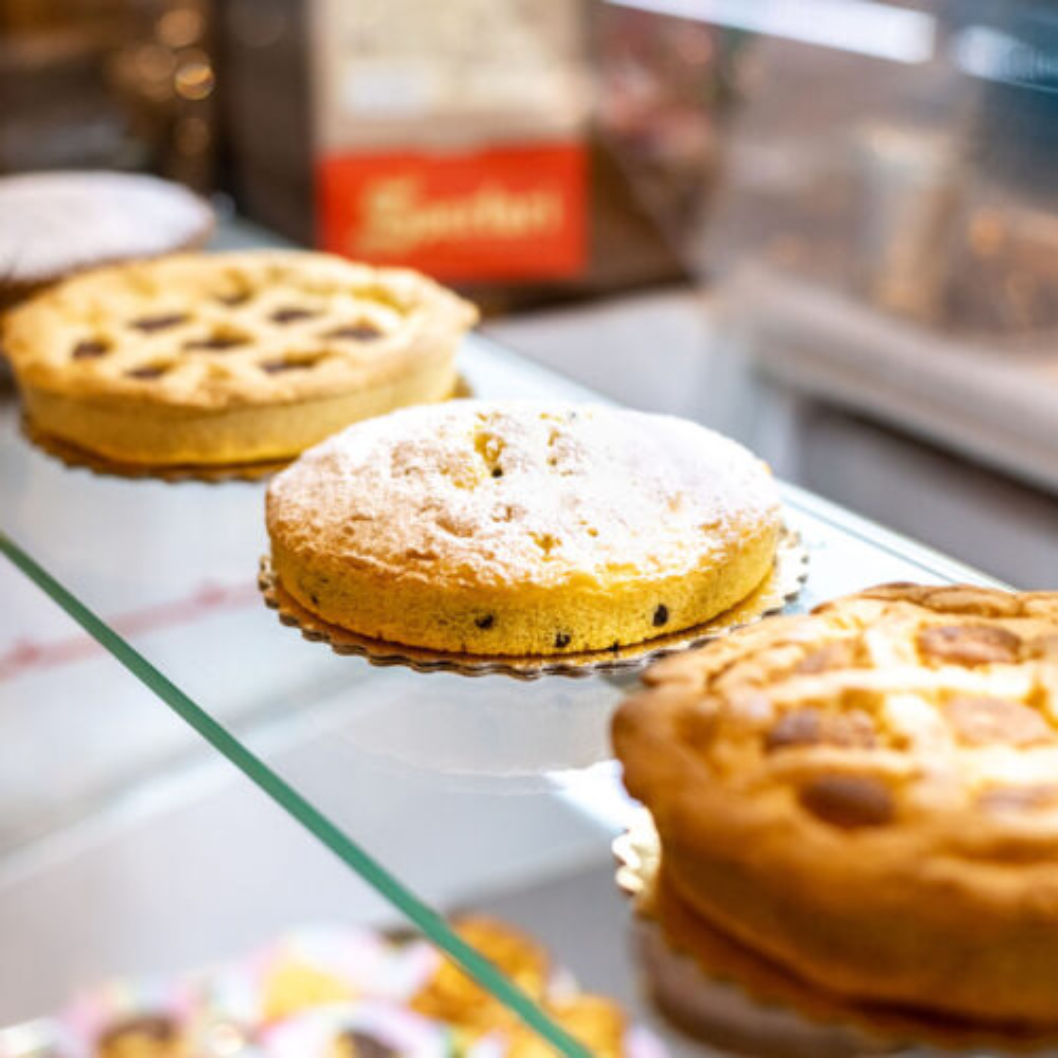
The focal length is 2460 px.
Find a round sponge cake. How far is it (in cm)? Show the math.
Location: (521, 527)
Opposite edges: (271, 532), (779, 523)
Apparent size = sqrt((779 - 271)^2 + (532 - 523)^2) = 508 px
Actual size ≈ 20.7 cm
Depth = focal length * actual size / apparent size = 2460 * 20.7 / 508 = 100.2 cm
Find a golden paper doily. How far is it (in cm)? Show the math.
Location: (546, 665)
Opposite edges: (284, 623), (796, 593)
Apparent size = sqrt((796 - 284)^2 + (623 - 593)^2) = 513 px
Actual size ≈ 20.9 cm
Depth = focal length * actual size / apparent size = 2460 * 20.9 / 513 = 100.2 cm
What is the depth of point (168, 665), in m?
1.001
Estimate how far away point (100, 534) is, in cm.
112.8
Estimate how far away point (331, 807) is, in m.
0.898
